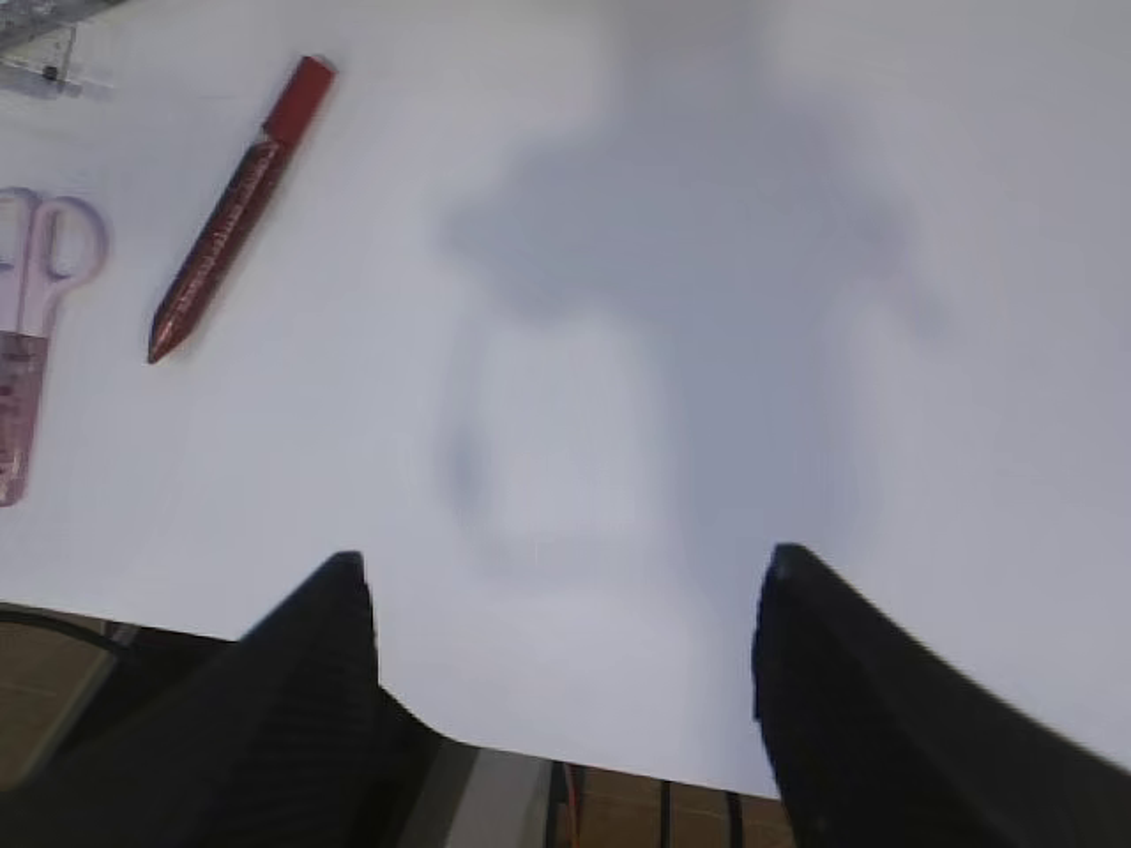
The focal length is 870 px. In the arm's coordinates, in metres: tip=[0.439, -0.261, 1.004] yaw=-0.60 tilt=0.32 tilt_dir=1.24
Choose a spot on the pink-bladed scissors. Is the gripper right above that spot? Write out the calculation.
Pink-bladed scissors: pixel (37, 274)
Spot straight below the gripper: (598, 394)
Offset right in the picture: about -0.215 m
Offset up in the picture: about 0.045 m
Picture right, in the arm's axes = (cos(yaw), sin(yaw)) = (cos(-0.60), sin(-0.60)) = (0.825, -0.565)
Picture up, in the arm's axes = (-sin(yaw), cos(yaw)) = (0.565, 0.825)
Move = offset right * picture right + offset up * picture up = -0.215 * (0.825, -0.565) + 0.045 * (0.565, 0.825) = (-0.152, 0.159) m
New position = tip + move = (0.439, -0.261) + (-0.152, 0.159) = (0.287, -0.102) m
Distance to move = sqrt((-0.152)^2 + 0.159^2) = 0.220 m
Lined up (within 0.02 m)? 0.220 >= 0.02, so no
